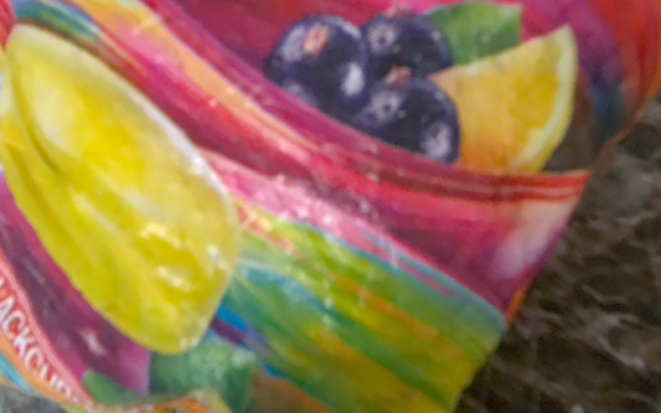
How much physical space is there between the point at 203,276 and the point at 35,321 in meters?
0.040

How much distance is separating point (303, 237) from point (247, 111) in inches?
0.61

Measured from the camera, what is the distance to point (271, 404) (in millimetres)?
73

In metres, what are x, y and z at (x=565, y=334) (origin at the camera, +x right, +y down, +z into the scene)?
(0.038, 0.019, 0.095)

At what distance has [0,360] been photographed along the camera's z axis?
102 millimetres

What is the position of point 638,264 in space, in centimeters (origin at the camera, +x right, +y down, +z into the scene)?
(4.8, 0.8, 9.0)

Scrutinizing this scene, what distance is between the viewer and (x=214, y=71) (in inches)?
2.67

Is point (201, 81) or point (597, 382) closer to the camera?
point (201, 81)

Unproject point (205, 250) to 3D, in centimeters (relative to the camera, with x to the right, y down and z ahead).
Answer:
(-1.6, 0.5, 7.1)

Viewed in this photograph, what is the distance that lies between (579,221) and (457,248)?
3.5 centimetres

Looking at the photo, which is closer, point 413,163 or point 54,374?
point 413,163

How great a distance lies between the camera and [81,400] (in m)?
0.092

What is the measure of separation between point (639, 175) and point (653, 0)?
0.033 metres

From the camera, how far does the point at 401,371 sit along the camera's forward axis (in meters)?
0.072

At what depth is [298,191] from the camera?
67mm

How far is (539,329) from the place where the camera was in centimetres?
9.6

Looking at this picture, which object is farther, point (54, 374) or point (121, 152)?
point (54, 374)

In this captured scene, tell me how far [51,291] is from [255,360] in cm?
3.8

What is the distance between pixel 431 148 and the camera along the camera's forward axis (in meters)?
0.064

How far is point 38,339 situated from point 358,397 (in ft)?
0.180

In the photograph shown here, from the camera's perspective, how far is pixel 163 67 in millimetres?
70
